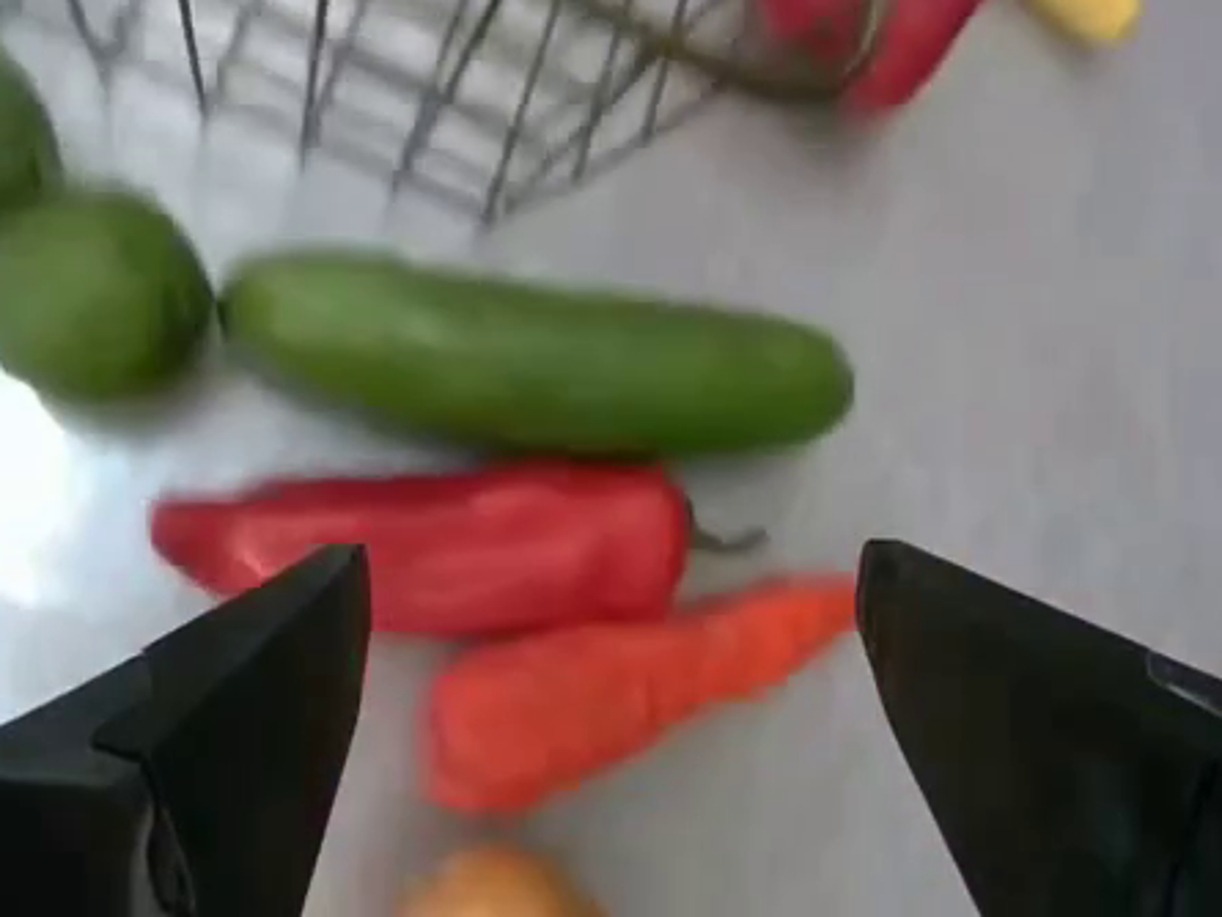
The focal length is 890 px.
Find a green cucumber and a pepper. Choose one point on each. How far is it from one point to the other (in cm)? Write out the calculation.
Green cucumber: pixel (498, 363), depth ~ 19.6 cm
Pepper: pixel (514, 547), depth ~ 19.7 cm
Difference in the image plane ~ 4.1 cm
Depth difference = 19.7 - 19.6 = 0.1 cm
Distance = sqrt(difference in the image plane**2 + depth difference**2) = sqrt(4.1**2 + 0.1**2) = 4.1 cm
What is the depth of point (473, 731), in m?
0.18
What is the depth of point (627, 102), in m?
0.27
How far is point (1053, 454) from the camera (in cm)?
30.8
